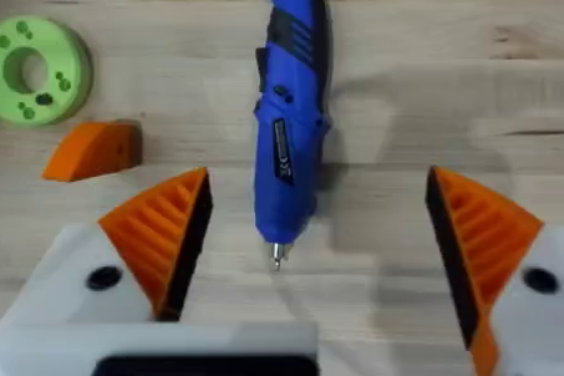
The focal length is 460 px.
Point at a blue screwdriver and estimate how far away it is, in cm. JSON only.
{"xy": [295, 56], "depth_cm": 33.6}
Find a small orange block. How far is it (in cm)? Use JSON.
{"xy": [98, 150], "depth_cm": 32.9}
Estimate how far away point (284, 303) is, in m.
0.39
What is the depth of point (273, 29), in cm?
34.1
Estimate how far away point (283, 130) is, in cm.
33.6
